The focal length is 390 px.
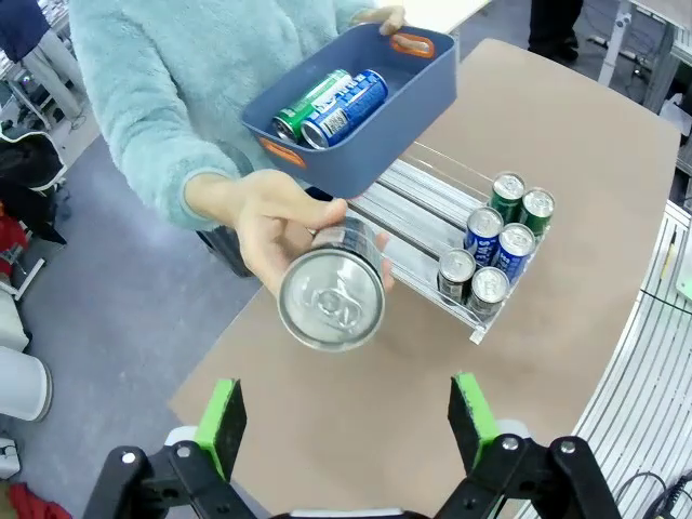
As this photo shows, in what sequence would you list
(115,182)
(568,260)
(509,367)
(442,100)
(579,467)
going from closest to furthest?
(579,467) < (442,100) < (509,367) < (568,260) < (115,182)

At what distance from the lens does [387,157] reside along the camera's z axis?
1.569 ft

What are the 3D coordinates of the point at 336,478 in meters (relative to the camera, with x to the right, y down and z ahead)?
(-0.018, 0.345, 0.555)

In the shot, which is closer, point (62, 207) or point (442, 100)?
point (442, 100)

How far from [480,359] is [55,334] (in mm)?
2338

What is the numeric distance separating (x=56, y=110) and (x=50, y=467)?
3.51 m

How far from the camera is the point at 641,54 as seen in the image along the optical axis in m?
1.94

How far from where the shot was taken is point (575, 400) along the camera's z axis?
530 mm

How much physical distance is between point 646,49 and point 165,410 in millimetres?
3826

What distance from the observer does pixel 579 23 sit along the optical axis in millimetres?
2170

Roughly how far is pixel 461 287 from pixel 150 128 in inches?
18.73

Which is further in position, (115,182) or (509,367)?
(115,182)

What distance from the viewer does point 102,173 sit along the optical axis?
7.729ft

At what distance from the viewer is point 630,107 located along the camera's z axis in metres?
0.74

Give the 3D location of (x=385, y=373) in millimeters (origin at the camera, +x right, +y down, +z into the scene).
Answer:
(61, 181, 613)

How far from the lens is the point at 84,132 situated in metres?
2.70

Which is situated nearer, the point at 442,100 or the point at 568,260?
the point at 442,100

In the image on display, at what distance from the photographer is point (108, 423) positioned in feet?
5.09

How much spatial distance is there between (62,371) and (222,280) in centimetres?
115.1

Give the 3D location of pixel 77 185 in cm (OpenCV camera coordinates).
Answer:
(-202.2, -57.3, 237.7)

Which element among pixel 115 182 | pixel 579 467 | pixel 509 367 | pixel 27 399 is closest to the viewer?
pixel 579 467

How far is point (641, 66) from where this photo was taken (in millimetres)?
1850

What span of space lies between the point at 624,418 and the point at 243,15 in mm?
993
